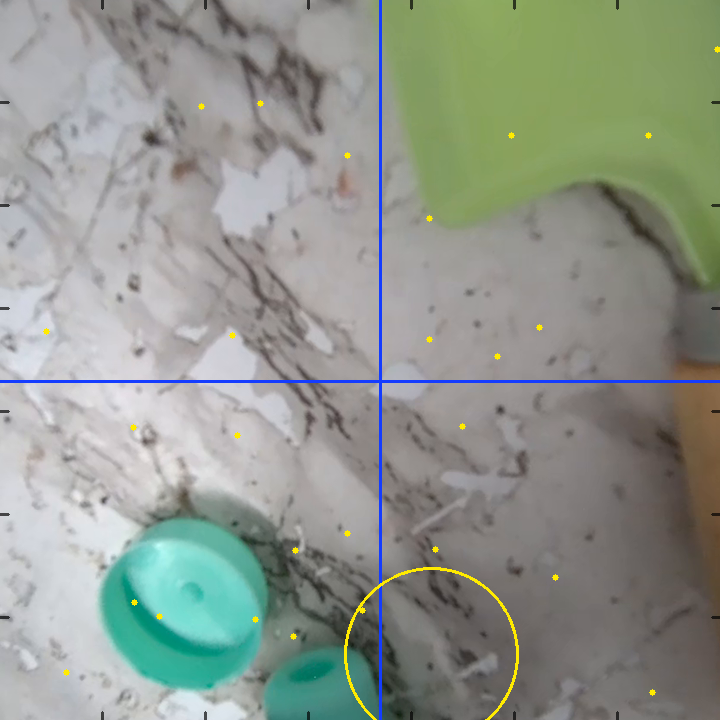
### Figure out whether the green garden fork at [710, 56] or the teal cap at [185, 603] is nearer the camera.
the green garden fork

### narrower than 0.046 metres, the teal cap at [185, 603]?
yep

